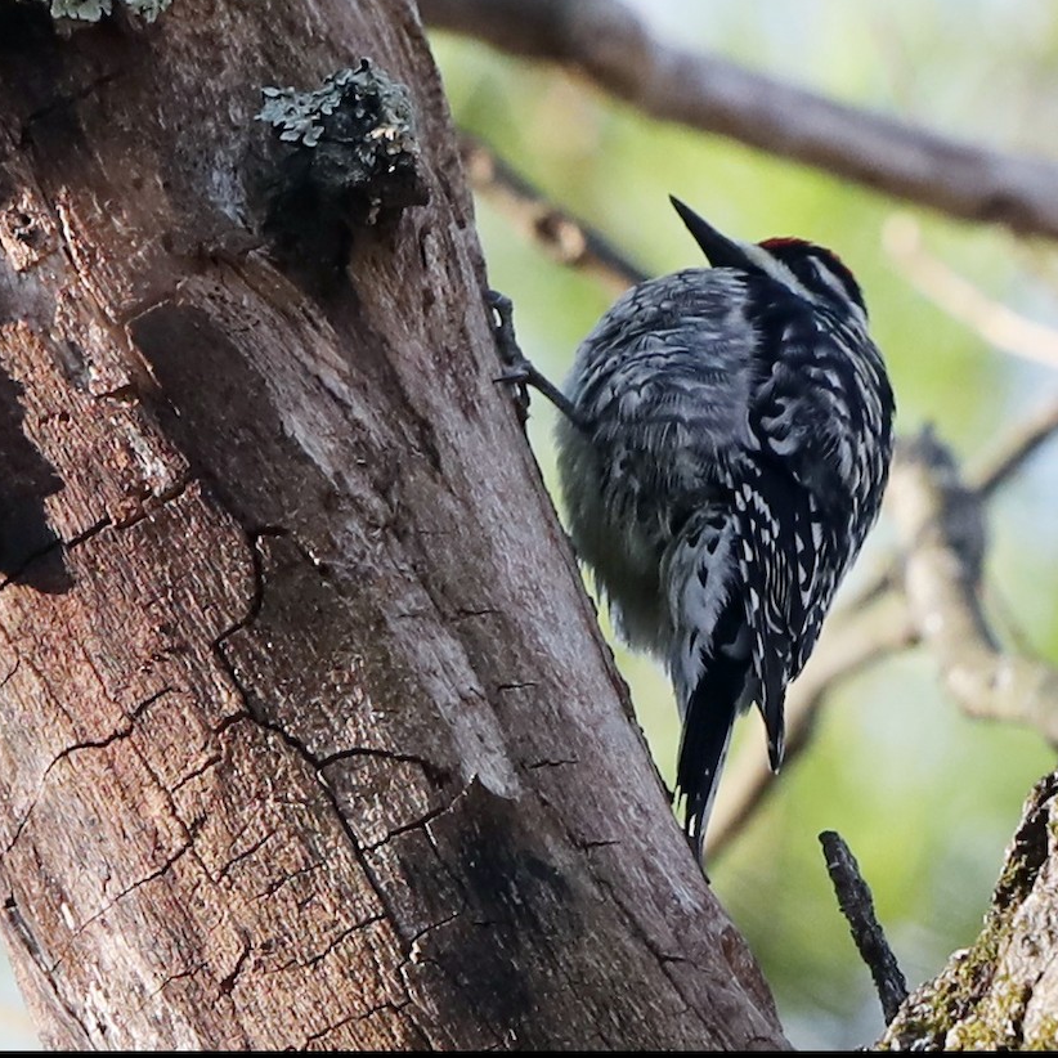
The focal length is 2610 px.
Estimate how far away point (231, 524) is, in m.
0.56
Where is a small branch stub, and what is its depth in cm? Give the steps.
Pixel: (864, 922)
Edge pixels: (826, 829), (895, 1018)
Span in pixels = √((895 − 826)² + (1018 − 829)²) = 201 px
True span ≈ 4.5 cm
Distance = focal length × true span / span in pixels = 2610 × 4.5 / 201 = 58.4 cm
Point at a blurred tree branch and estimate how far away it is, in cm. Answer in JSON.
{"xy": [841, 131], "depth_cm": 104.5}
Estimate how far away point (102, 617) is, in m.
0.56
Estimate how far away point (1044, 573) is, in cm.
120.4
